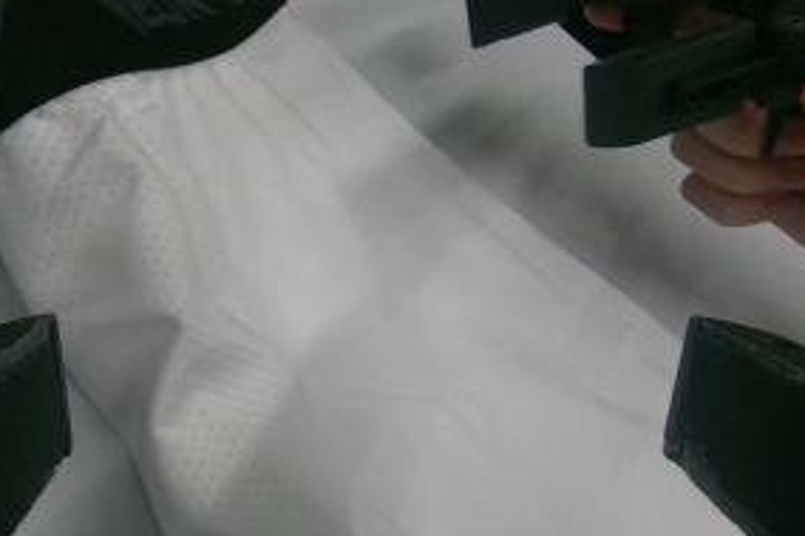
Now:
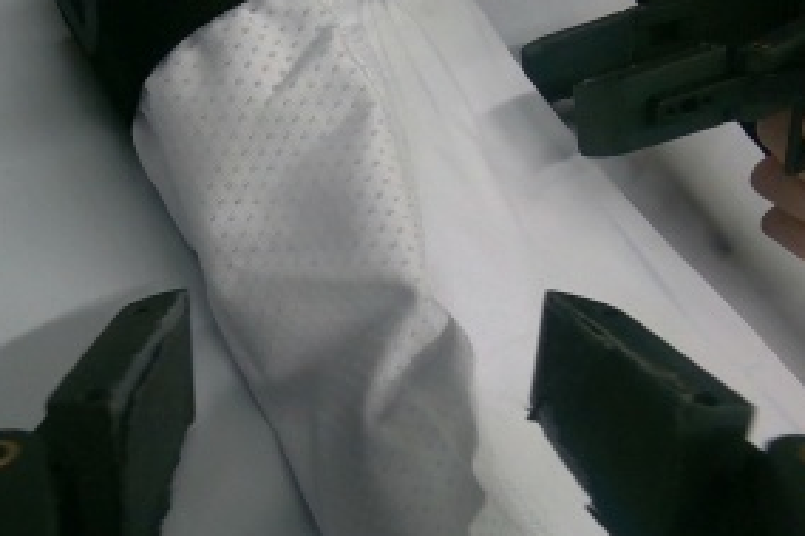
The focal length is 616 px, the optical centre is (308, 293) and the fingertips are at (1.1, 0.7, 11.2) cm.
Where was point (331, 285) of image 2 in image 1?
[126, 323]
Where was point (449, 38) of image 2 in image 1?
[291, 77]
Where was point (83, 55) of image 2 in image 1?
out of view
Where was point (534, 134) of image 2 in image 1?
[381, 146]
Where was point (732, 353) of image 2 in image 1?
[607, 316]
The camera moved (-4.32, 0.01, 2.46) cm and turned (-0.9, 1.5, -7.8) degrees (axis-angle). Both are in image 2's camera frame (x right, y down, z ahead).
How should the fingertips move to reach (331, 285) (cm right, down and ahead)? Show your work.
Same point in image 1: (126, 323)
Lens distortion: small
Corrected for the turn = (126, 323) rotated by (0.9, -1.5, 7.8) degrees = (107, 287)
Shift in x = 107 - 331 = -224 px
Pixels from centre = 107 - 308 = -201 px
Depth = (focal length × move right - pixels from centre × move ahead) / shift = (616 × (-4.32) - (-201) × 2.46) / (-224) = (-2661.12 - (-494.46)) / (-224) = -2166.66 / (-224) = 9.7 cm
Right of the camera = (x - centre x) × depth / focal length = (331 - 308) × 9.7 / 616 = 0.4 cm
Down from the camera = (y - centre y) × depth / focal length = (285 - 293) × 9.7 / 616 = -0.1 cm
Offset = (right, down, depth) - fingertips = (0.4, -0.1, 9.7) - (1.1, 0.7, 11.2) = (-0.7, -0.8, -1.5) cm
Between the fingers? maybe
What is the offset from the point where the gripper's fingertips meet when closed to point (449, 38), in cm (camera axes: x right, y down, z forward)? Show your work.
Same point in image 1: (291, 77)
Lens distortion: small
Corrected for the turn = (291, 77) rotated by (0.9, -1.5, 7.8) degrees = (305, 65)
Shift in x = 305 - 449 = -144 px
Pixels from centre = 305 - 308 = -3 px
Depth = (focal length × move right - pixels from centre × move ahead) / shift = (616 × (-4.32) - (-3) × 2.46) / (-144) = (-2661.12 - (-7.38)) / (-144) = -2653.74 / (-144) = 18.4 cm
Right of the camera = (x - centre x) × depth / focal length = (449 - 308) × 18.4 / 616 = 4.2 cm
Down from the camera = (y - centre y) × depth / focal length = (38 - 293) × 18.4 / 616 = -7.6 cm
Offset = (right, down, depth) - fingertips = (4.2, -7.6, 18.4) - (1.1, 0.7, 11.2) = (3.1, -8.3, 7.2) cm
Between the fingers? no
